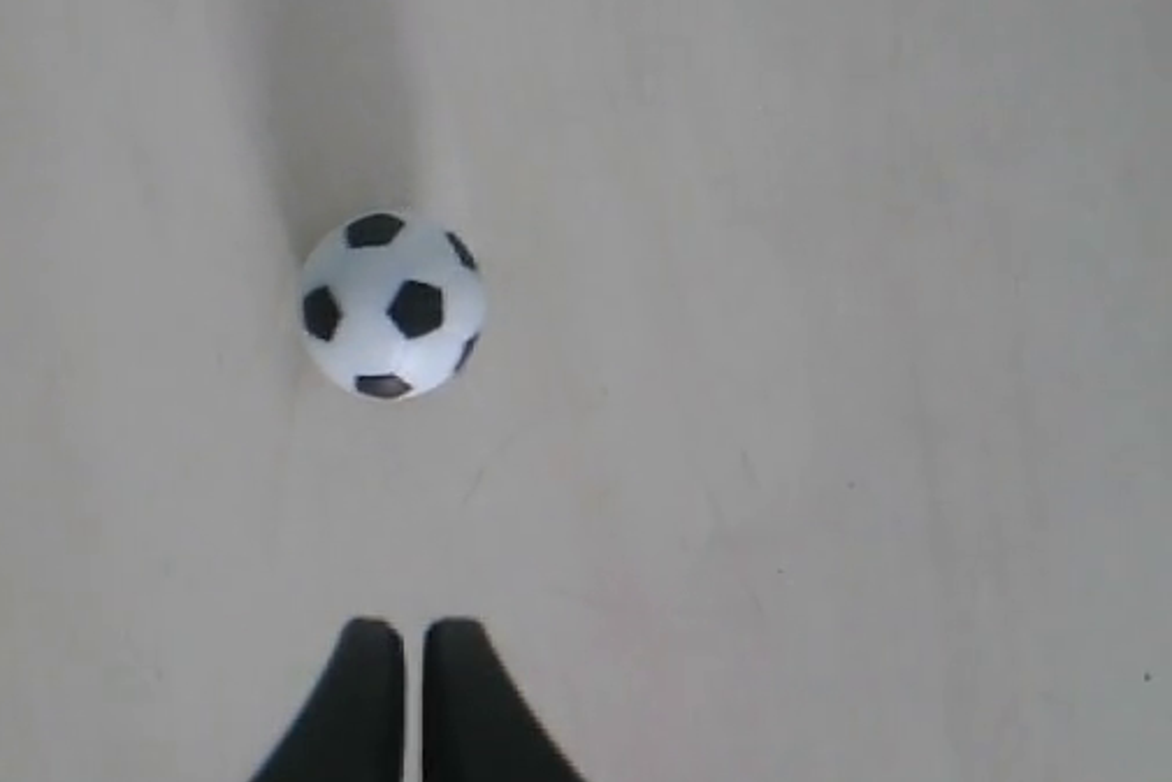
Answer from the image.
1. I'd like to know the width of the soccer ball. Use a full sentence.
To fit around the soccer ball, the fingers should spread 3.2 cm.
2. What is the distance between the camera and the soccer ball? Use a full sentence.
The distance between the lens and the soccer ball is 19.7 cm.
